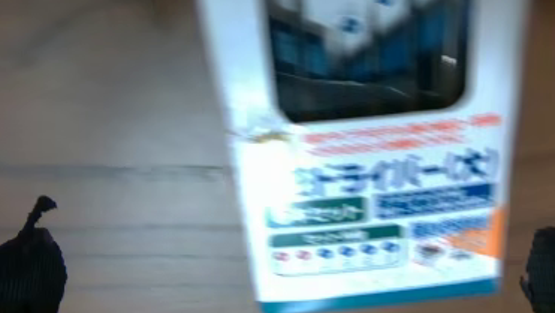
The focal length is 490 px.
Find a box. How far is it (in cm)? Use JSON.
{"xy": [373, 172], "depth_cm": 12.8}
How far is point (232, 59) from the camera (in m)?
0.12
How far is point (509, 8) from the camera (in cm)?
11.1
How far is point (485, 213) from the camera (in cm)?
13.6
